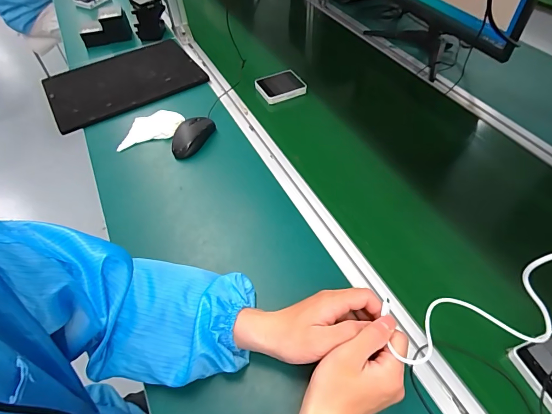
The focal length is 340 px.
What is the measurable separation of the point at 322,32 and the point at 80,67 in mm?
719

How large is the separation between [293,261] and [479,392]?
282 mm

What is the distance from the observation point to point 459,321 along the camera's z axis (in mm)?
447

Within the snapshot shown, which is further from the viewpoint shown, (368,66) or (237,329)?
(368,66)

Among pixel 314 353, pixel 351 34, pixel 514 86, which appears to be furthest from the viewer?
pixel 351 34

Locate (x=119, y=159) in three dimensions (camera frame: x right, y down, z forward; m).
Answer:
(-0.314, -0.096, 0.686)

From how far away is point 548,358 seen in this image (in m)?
0.412

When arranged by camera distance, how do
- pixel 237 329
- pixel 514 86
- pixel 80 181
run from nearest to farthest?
pixel 237 329 → pixel 514 86 → pixel 80 181

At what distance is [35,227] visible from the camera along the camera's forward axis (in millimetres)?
410

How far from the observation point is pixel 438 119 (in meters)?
0.822

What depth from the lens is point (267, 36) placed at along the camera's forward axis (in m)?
1.349

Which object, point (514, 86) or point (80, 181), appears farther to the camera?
point (80, 181)

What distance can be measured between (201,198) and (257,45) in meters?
0.643

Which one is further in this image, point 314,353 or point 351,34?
point 351,34

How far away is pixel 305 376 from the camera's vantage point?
41.4cm

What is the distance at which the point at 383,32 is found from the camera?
95.4 cm

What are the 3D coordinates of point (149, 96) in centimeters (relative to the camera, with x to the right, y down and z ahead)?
(-30.3, -26.6, 82.1)

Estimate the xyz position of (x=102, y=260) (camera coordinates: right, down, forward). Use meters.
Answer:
(-0.205, 0.063, 0.402)

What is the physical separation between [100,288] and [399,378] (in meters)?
0.341

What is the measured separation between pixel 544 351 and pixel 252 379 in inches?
14.10

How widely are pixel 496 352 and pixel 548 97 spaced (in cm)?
66.9

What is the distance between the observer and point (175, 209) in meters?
0.595

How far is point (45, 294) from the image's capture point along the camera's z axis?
0.320 m
